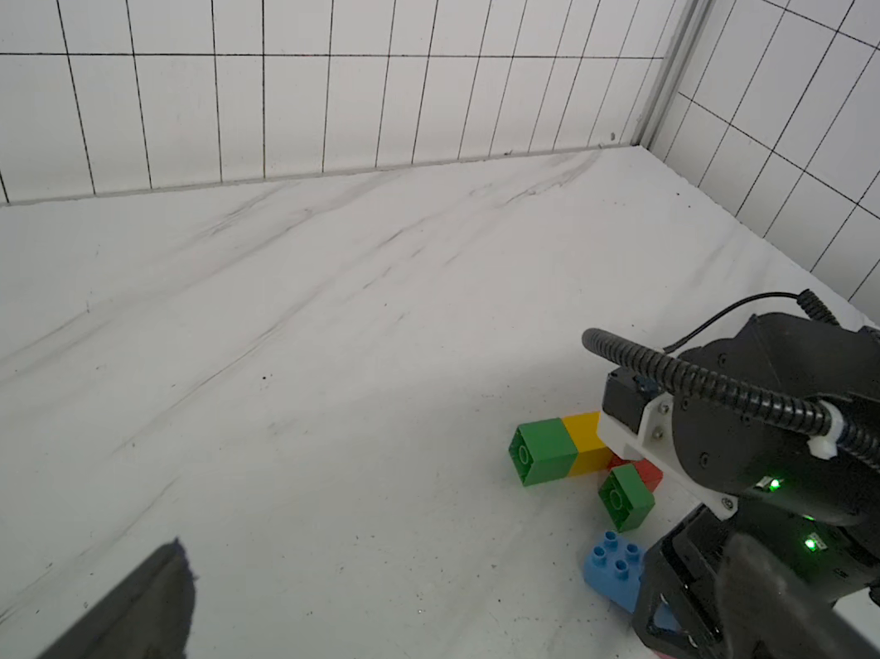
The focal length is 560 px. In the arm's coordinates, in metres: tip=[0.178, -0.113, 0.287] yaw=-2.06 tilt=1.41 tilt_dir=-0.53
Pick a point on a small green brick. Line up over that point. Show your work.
Small green brick: pixel (540, 445)
Going straight down, the gripper lands: below the image
Gap right in the image ≈ 0.134 m
Gap up in the image ≈ 0.207 m
Image right, in the arm's axes = (cos(yaw), sin(yaw)) = (cos(-2.06), sin(-2.06)) = (-0.470, -0.883)
Image up, in the arm's axes = (-sin(yaw), cos(yaw)) = (0.883, -0.470)
Move = gap right * image right + gap up * image up = 0.134 * (-0.470, -0.883) + 0.207 * (0.883, -0.470) = (0.120, -0.216) m
Goal = tip + move = (0.178, -0.113) + (0.120, -0.216) = (0.298, -0.329) m
Length of the move = sqrt(0.120^2 + (-0.216)^2) = 0.247 m
Lined up to begin with (within 0.02 m)? 0.247 >= 0.02, so no
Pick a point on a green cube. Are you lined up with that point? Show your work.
Green cube: pixel (629, 497)
Going straight down, the gripper lands: below the image
Gap right in the image ≈ 0.195 m
Gap up in the image ≈ 0.175 m
Image right, in the arm's axes = (cos(yaw), sin(yaw)) = (cos(-2.06), sin(-2.06)) = (-0.470, -0.883)
Image up, in the arm's axes = (-sin(yaw), cos(yaw)) = (0.883, -0.470)
Move = gap right * image right + gap up * image up = 0.195 * (-0.470, -0.883) + 0.175 * (0.883, -0.470) = (0.063, -0.254) m
Goal = tip + move = (0.178, -0.113) + (0.063, -0.254) = (0.241, -0.367) m
Length of the move = sqrt(0.063^2 + (-0.254)^2) = 0.262 m
Lined up (within 0.02 m)? 0.262 >= 0.02, so no
